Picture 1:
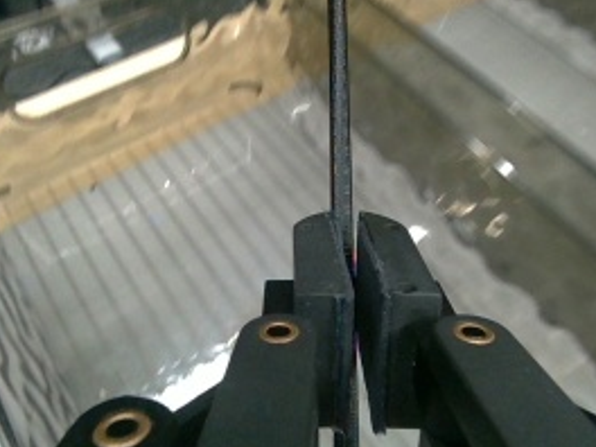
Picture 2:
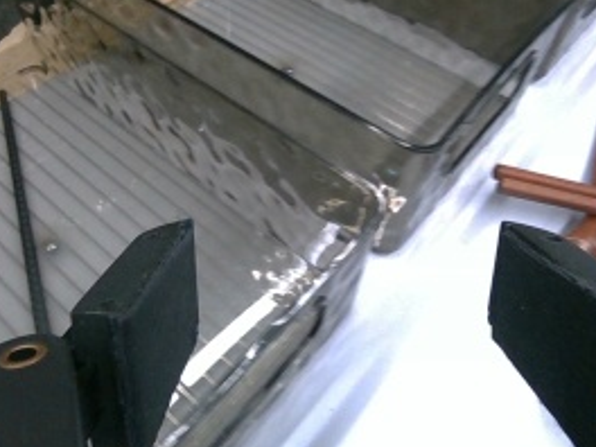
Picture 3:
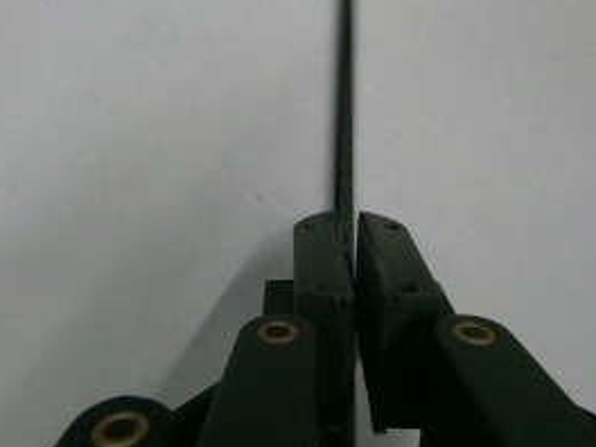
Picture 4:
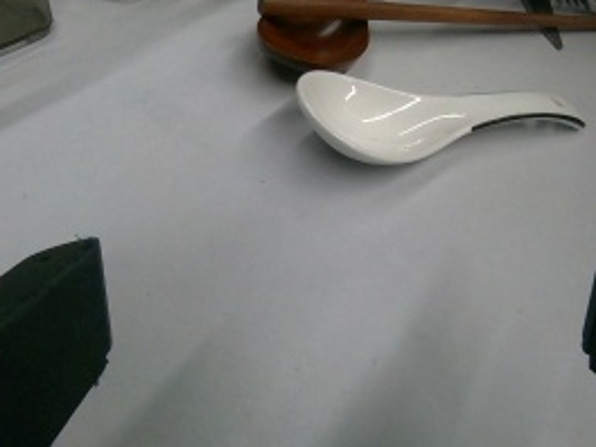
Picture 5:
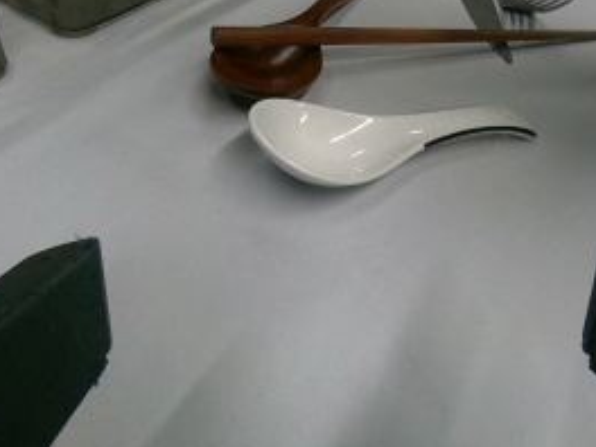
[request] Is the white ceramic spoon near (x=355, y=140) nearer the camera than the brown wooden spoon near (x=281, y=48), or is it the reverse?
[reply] The white ceramic spoon is nearer the lens.
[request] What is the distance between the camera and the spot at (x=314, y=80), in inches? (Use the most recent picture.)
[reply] Roughly 8.2in from the viewpoint.
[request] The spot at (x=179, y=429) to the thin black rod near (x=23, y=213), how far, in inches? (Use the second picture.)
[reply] They're about 6.8in apart.
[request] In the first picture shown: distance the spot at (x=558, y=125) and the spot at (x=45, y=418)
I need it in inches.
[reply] It comes to 10.9in.
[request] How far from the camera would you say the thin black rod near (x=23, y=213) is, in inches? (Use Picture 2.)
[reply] That's 9.7in.
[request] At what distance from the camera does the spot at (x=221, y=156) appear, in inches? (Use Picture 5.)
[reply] Roughly 7.1in.
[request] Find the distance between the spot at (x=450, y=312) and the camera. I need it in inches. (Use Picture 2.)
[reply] Looks like 9.0in.
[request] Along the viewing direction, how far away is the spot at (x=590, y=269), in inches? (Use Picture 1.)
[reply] I'd estimate 5.7in.
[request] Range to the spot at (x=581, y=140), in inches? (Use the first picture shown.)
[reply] The spot at (x=581, y=140) sits about 10.4in away.
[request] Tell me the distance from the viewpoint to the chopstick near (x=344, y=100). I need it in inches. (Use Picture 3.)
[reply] I'd estimate 5.3in.
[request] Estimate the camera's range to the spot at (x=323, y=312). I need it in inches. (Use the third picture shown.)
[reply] Its depth is about 3.0in.
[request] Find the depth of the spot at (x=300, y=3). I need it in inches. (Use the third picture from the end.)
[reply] 5.8in, roughly.
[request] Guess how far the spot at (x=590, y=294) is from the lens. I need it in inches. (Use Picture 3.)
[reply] Depth: 4.7in.
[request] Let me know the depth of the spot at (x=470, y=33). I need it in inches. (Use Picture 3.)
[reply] It's about 5.9in away.
